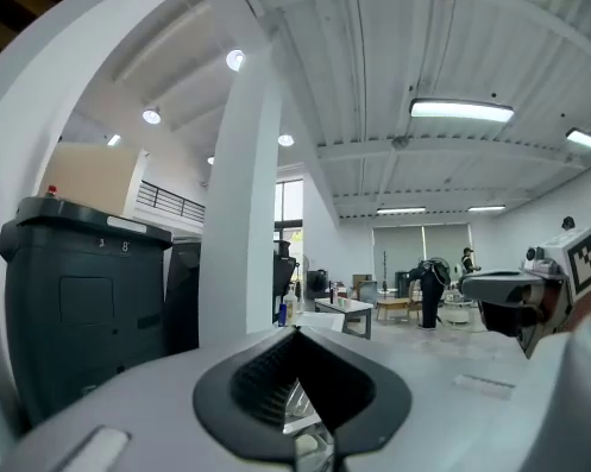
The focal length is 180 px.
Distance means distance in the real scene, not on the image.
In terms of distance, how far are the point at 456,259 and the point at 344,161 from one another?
15.826 feet

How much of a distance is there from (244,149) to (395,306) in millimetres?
3925

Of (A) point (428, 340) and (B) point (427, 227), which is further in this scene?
(B) point (427, 227)

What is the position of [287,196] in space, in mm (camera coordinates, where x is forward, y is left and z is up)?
(6634, 309, 1472)

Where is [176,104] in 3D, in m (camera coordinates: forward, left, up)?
(3.672, 3.145, 3.561)

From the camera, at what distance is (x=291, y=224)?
625.6cm

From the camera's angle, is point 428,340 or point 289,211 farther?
point 289,211

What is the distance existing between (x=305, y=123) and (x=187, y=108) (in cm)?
440.9

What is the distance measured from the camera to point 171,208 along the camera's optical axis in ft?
18.252

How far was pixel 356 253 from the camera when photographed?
521.3cm

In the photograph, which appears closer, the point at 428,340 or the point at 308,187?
the point at 428,340

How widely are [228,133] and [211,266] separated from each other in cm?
61.0

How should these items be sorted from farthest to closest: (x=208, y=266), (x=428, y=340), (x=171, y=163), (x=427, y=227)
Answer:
1. (x=171, y=163)
2. (x=427, y=227)
3. (x=428, y=340)
4. (x=208, y=266)

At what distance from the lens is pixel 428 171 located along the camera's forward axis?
2.747 m

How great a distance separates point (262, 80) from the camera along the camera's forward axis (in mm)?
777

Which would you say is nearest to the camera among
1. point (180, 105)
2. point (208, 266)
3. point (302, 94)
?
point (208, 266)

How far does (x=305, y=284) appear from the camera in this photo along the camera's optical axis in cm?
526.6

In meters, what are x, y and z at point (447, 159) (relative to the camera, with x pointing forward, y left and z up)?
(2.329, -2.495, 1.274)

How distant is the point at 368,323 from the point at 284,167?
5857 mm

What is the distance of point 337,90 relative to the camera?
1488 mm

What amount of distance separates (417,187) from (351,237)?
2429mm

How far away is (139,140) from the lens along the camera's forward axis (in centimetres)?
408.7

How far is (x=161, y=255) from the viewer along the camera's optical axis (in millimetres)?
578
